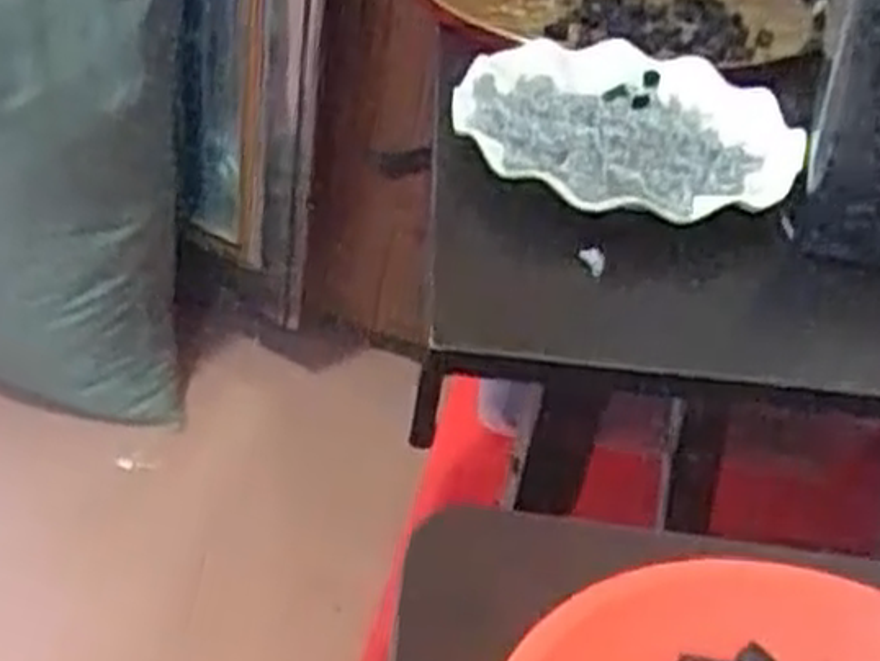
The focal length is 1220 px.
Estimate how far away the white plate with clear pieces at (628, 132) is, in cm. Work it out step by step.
Edges: (452, 92), (802, 170)
Actual span ≈ 20.0 cm
Span in the image = √((802 - 452)² + (170 - 92)²) = 359 px
Distance = focal length × actual span / span in the image = 1220 × 20.0 / 359 = 68.0 cm
